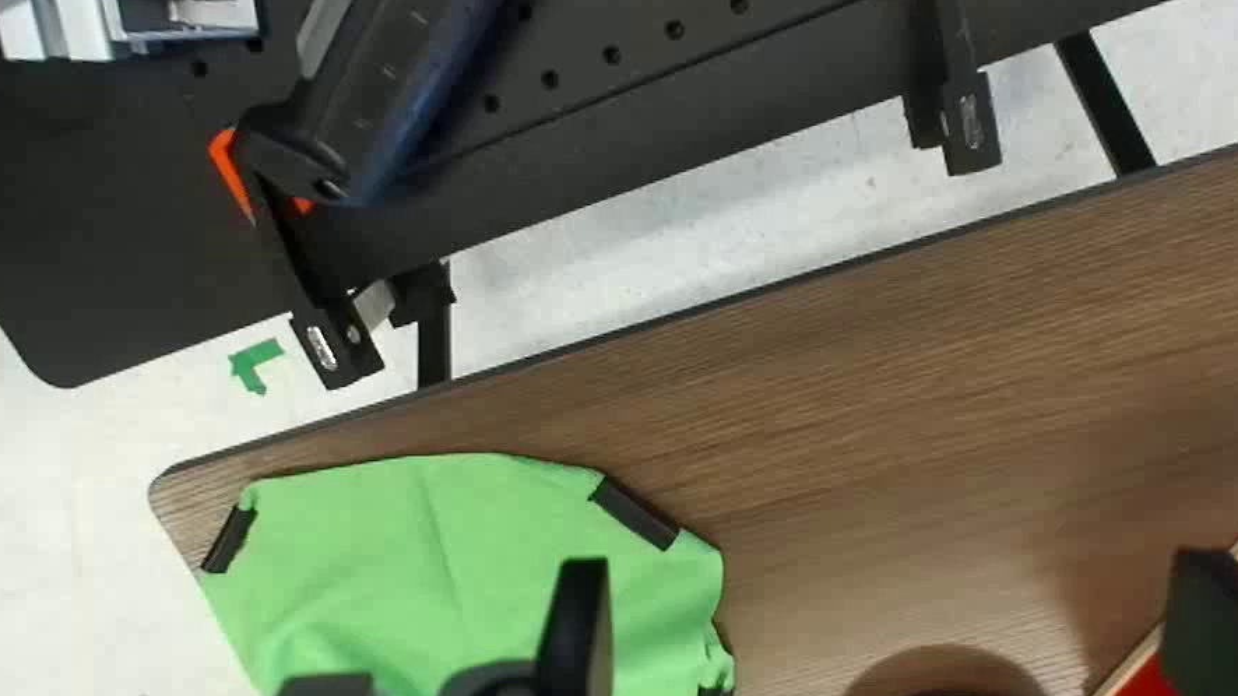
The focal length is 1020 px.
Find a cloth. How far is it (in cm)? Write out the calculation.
Position in the image: (387, 579)
Edge pixels: (201, 582), (716, 606)
Size in pixels = √((716 - 201)² + (606 - 582)²) = 516 px
True size ≈ 28.6 cm
Distance = focal length × true size / size in pixels = 1020 × 28.6 / 516 = 56.5 cm
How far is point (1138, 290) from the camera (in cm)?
46.9
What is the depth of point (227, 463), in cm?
53.7
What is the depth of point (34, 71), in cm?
41.6
